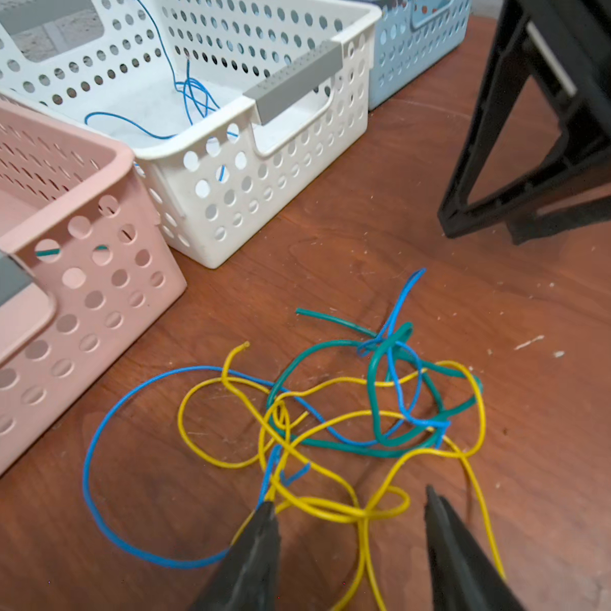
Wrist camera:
If the image were rotated by four quarter turns, would the pink basket at [25, 179] sit on the left or right? left
With the camera turning rightward, would whatever is at the centre of the current view leave the shot later or earlier than the blue basket at [419, 28]? earlier
